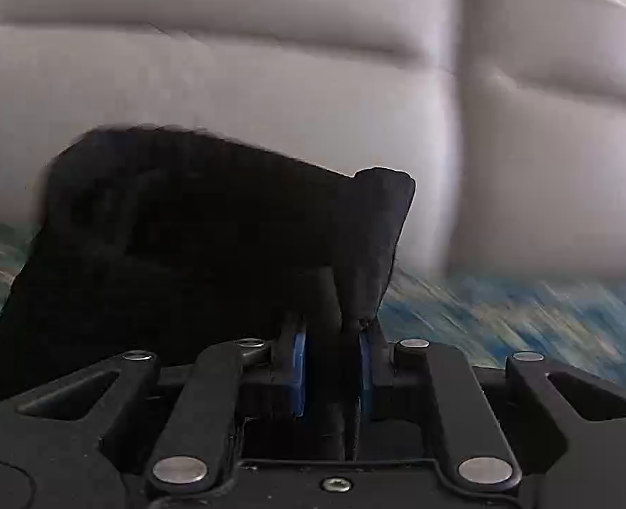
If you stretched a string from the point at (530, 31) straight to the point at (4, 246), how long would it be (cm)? 67.9 centimeters
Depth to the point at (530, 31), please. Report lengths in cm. 59.3 centimeters
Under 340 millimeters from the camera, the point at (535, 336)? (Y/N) N
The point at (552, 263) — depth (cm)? 62.3 centimeters
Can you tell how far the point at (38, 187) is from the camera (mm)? 499 millimeters
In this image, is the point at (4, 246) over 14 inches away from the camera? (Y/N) Y
